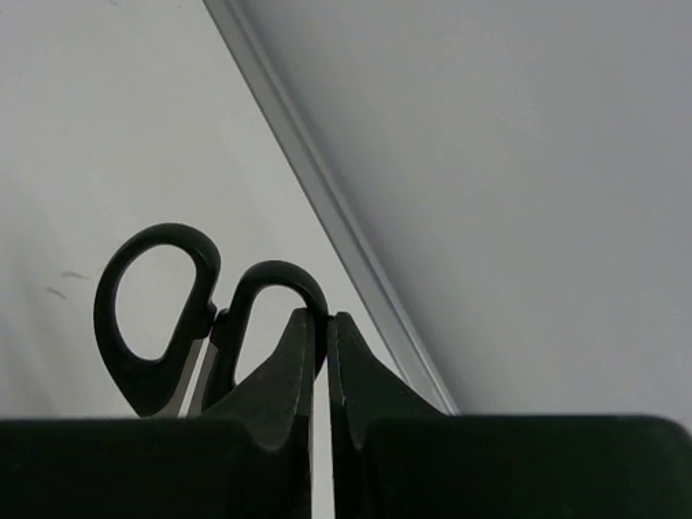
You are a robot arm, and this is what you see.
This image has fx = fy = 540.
> Tell me the distance from the viewpoint to point [248, 395].
a. 36.0 cm b. 4.4 cm c. 8.9 cm d. 17.9 cm
c
> Estimate the distance from the camera to point [322, 107].
a. 19.4 cm b. 27.5 cm c. 55.4 cm d. 39.1 cm
c
> Estimate the camera's range to point [666, 393].
a. 161.0 cm b. 40.3 cm c. 80.6 cm
b
> Point [417, 102] or point [18, 45], farther from camera?
a. point [417, 102] b. point [18, 45]
a
> Compute the norm of the vector from point [18, 45] to point [322, 107].
a. 64.6 cm b. 27.6 cm c. 18.0 cm d. 42.2 cm
b
